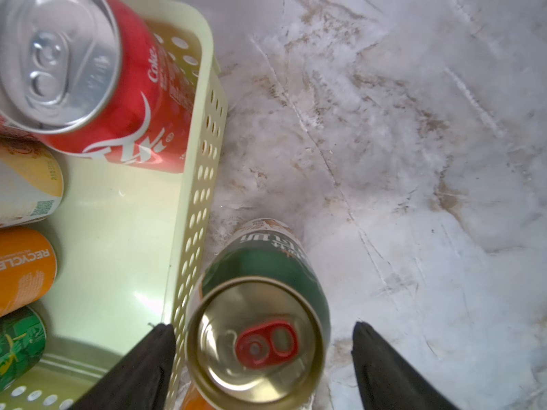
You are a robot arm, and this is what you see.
> Tell me how far into the scene the spot at pixel x=437, y=177 sits, measured from the camera. Tell me briefly.
Estimated at 7.7 inches.
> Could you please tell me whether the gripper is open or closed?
The gripper is open.
> In the actual world, the spot at pixel x=437, y=177 is how far from the dark green can at pixel x=256, y=301? Answer in a sentence.
I get 7.3 inches.
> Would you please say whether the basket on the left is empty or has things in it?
It has things in it
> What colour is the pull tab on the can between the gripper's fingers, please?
Red
> Which is closest to the camera between the dark green can at pixel x=256, y=301 and pixel x=349, y=194? Tell me briefly.
the dark green can at pixel x=256, y=301
